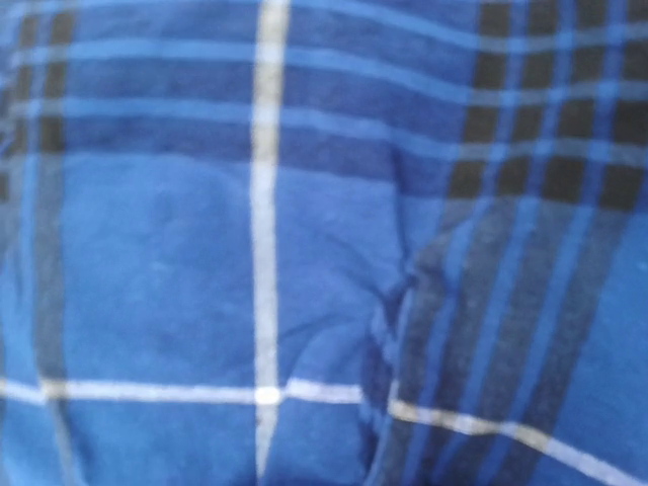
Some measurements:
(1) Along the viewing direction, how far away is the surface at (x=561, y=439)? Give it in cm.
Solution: 8 cm, roughly.
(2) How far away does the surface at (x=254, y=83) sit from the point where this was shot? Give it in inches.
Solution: It's roughly 4 in from the lens.
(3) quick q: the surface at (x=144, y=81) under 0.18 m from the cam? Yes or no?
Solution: yes
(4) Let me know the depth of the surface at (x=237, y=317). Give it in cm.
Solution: The depth is 10 cm.
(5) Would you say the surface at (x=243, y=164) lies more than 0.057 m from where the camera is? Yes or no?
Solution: yes
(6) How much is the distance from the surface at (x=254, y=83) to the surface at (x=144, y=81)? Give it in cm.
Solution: Approximately 2 cm.
